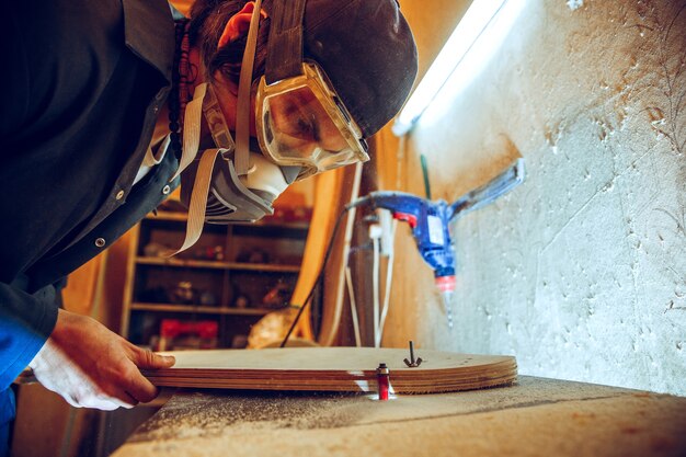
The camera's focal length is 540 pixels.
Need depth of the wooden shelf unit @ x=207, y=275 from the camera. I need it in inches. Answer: That's 93.3 inches.
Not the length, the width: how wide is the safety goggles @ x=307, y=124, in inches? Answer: I'd say 5.7 inches.
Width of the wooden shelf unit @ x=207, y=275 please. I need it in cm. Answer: Close to 78.9 centimeters.
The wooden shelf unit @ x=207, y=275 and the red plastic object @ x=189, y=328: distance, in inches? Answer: Close to 12.5 inches.
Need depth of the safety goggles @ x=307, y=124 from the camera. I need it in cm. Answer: The safety goggles @ x=307, y=124 sits about 63.2 centimeters away.
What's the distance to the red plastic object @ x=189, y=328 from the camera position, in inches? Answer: Approximately 83.2 inches.
